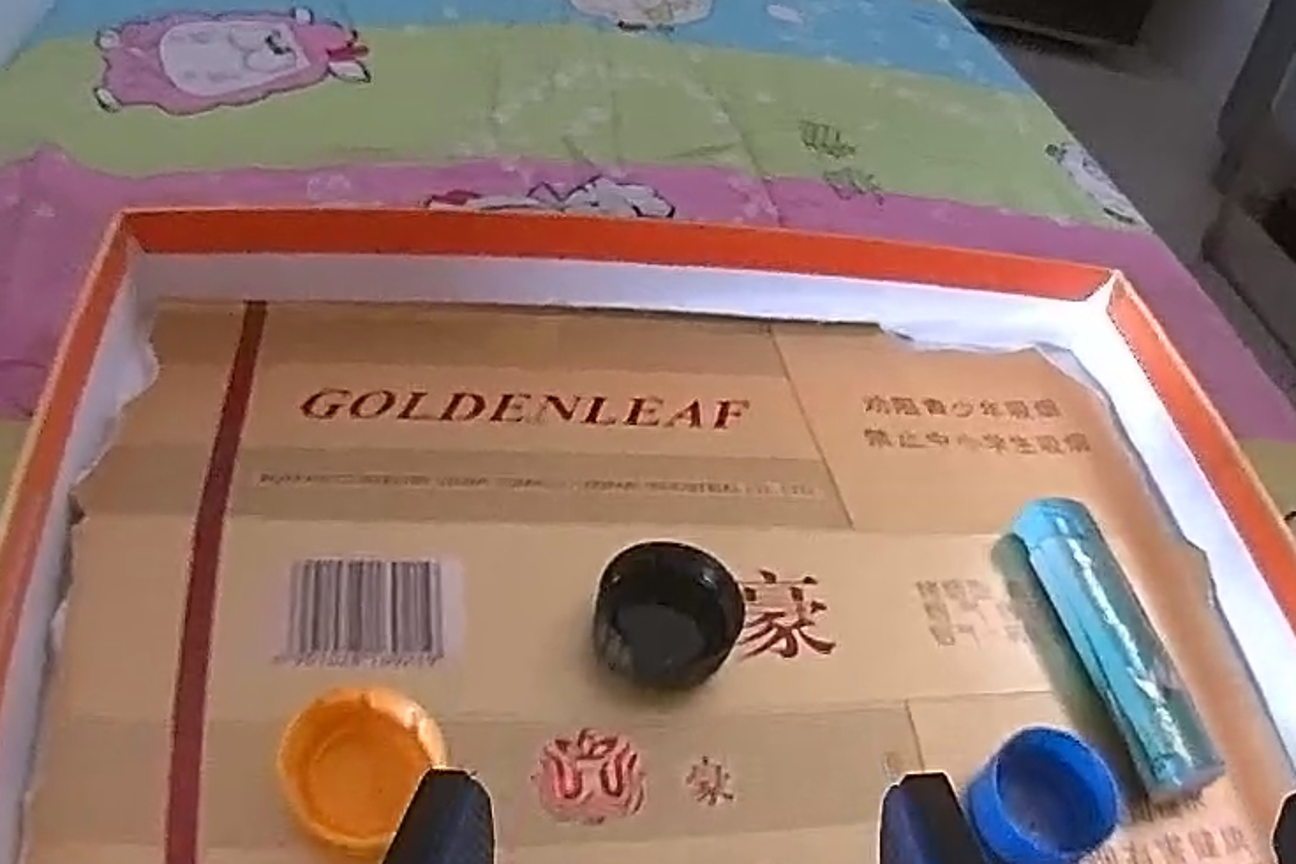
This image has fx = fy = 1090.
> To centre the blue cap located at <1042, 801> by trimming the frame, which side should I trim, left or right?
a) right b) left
b) left
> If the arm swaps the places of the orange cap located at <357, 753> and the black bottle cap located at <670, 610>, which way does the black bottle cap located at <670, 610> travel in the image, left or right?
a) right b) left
b) left
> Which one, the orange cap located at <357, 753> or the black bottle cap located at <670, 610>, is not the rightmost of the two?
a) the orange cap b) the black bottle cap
a) the orange cap
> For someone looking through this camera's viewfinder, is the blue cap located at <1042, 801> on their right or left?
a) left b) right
b) right
